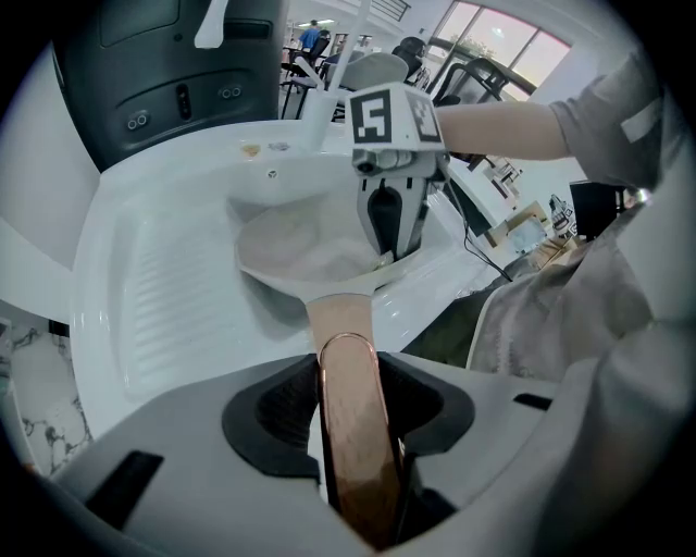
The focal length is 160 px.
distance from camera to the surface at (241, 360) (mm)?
149 mm
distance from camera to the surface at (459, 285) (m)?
0.249 m
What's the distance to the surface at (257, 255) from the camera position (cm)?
25.7 cm
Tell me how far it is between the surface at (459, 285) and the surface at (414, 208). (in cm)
17.2 cm
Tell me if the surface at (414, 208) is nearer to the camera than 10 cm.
no
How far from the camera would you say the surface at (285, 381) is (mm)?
71 mm
